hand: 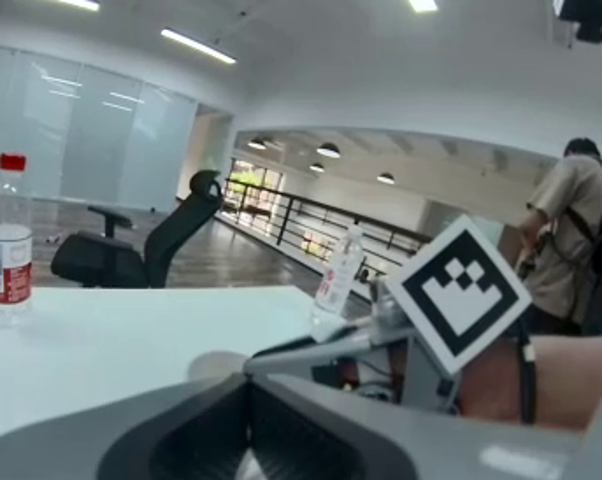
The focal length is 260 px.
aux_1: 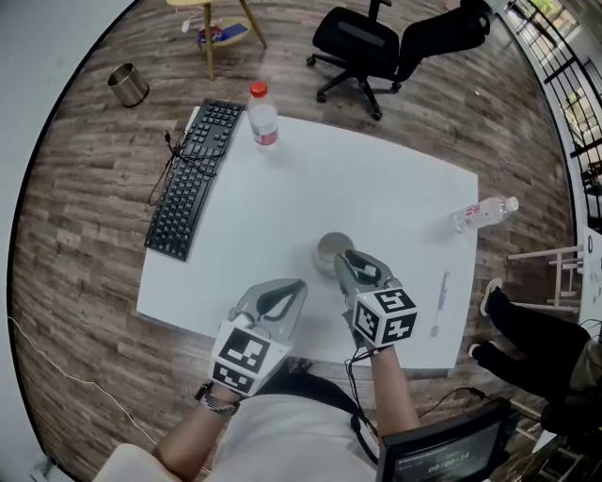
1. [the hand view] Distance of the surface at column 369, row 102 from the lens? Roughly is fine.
3.1 m
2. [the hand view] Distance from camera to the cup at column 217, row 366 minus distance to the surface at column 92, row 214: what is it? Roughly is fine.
-2.7 m
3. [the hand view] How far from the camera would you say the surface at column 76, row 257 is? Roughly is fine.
0.9 m
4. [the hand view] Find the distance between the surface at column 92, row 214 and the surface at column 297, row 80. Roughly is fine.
3.7 m
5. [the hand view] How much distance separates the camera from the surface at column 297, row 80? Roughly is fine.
3.9 m
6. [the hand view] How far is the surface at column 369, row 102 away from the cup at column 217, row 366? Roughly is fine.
3.6 m
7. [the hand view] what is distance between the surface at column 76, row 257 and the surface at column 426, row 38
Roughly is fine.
3.9 m
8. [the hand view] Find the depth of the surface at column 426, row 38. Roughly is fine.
2.6 m
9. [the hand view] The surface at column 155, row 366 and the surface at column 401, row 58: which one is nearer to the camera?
the surface at column 155, row 366
